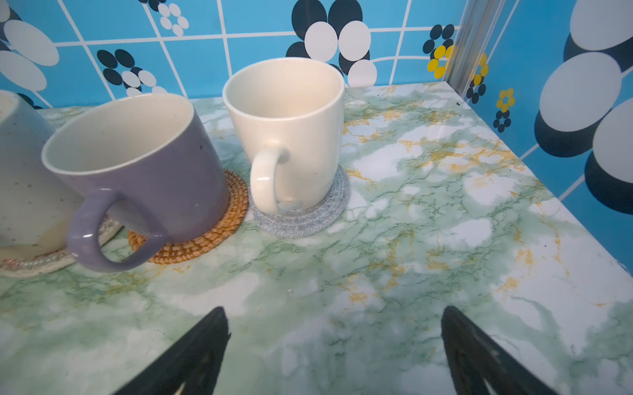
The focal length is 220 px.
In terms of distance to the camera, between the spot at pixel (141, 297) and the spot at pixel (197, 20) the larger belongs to the spot at pixel (197, 20).
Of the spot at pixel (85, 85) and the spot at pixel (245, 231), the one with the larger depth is the spot at pixel (85, 85).
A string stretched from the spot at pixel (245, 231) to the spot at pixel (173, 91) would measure 34 cm.
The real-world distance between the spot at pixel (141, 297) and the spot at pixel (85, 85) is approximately 42 cm.
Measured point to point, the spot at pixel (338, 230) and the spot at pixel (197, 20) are 37 cm apart.
